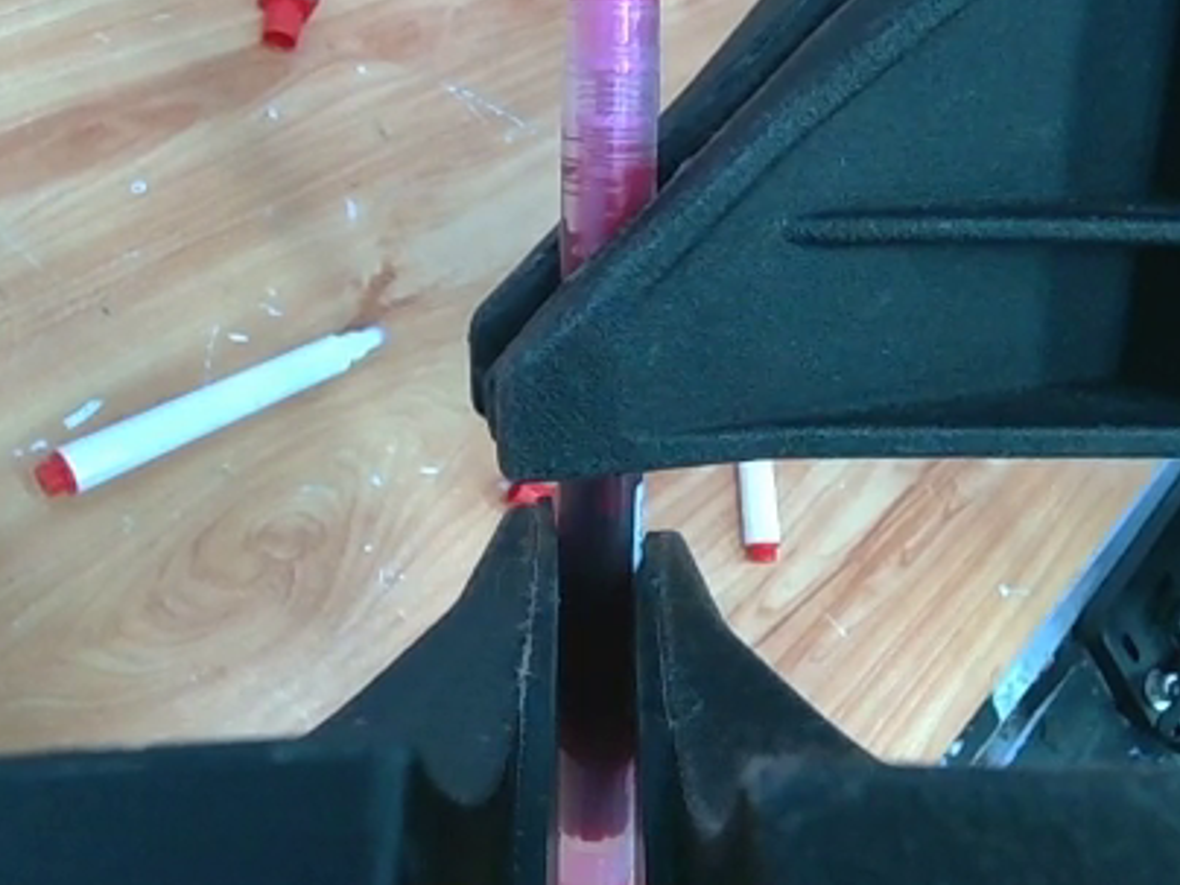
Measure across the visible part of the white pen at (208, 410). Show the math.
Actual size ~ 8.3 cm
Endpoints: (39, 483), (385, 335)
Size in pixels = sqrt((385 - 39)**2 + (483 - 335)**2) = 376 px
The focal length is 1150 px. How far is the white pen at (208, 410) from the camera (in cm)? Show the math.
Distance from the camera = focal length * actual size / size in pixels = 1150 * 8.3 / 376 = 25.4 cm
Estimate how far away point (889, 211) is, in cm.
11.3
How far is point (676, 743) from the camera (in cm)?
7.8
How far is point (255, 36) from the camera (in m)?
0.282
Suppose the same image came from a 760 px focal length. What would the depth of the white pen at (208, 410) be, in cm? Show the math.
Distance from the camera = focal length * actual size / size in pixels = 760 * 8.3 / 376 = 16.8 cm
